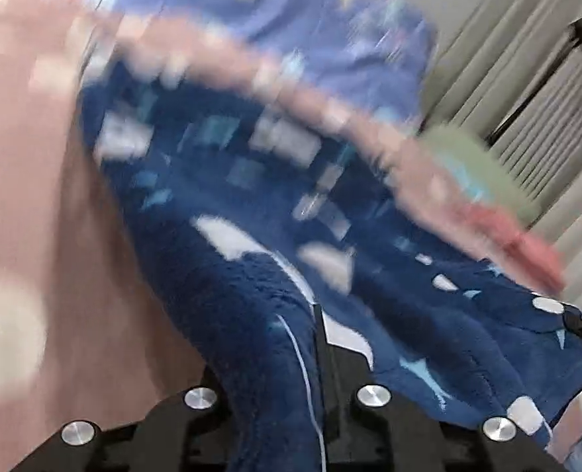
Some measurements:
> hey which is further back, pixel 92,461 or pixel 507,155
pixel 507,155
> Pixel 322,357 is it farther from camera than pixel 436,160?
no
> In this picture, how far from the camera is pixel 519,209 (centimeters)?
116.2 centimeters
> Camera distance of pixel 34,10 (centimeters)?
50.5 centimeters
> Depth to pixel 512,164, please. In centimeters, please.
135.0 centimeters
